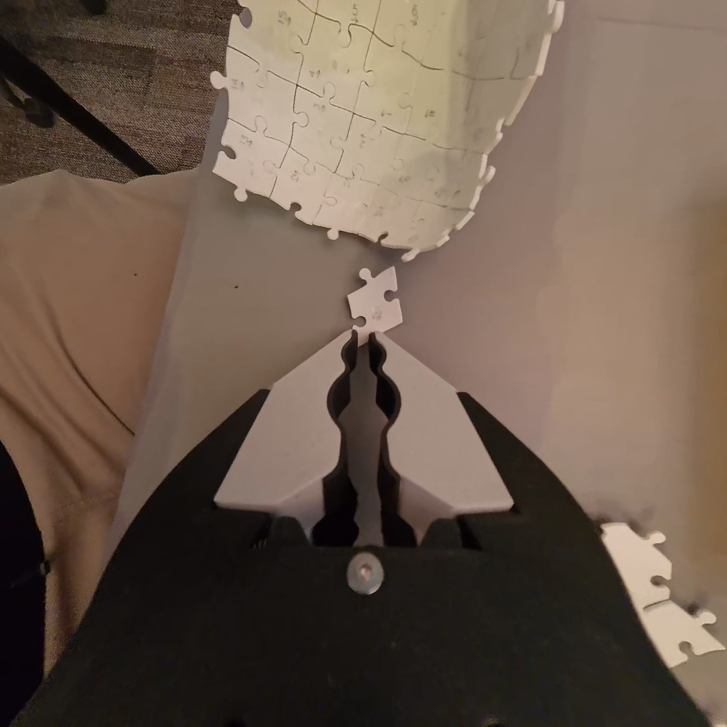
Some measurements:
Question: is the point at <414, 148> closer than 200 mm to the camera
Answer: Yes.

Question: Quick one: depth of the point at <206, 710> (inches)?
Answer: 1.5

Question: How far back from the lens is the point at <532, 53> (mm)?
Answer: 91

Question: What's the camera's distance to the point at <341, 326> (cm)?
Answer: 15.9

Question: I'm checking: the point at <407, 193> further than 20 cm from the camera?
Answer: No.

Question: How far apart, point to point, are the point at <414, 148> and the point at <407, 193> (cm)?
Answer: 2.0

